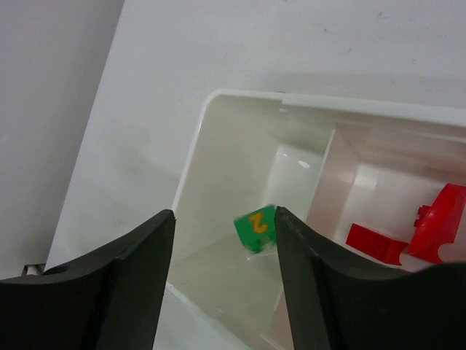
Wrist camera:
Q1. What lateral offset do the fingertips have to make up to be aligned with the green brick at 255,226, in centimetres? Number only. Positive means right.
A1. +2.2

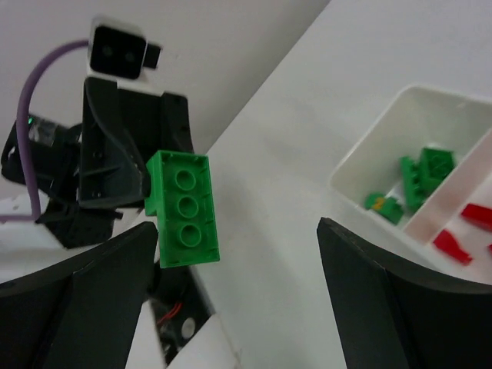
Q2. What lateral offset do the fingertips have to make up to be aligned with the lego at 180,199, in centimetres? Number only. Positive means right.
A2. -3.1

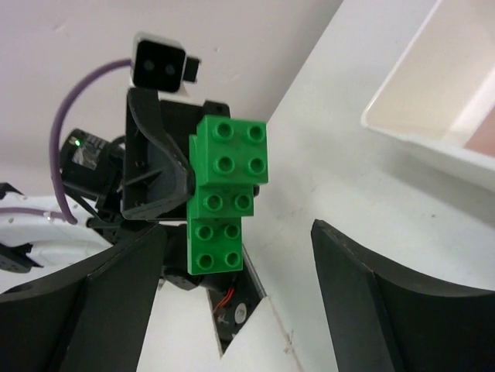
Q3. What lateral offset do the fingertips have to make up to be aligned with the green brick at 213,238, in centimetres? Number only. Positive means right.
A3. -1.5

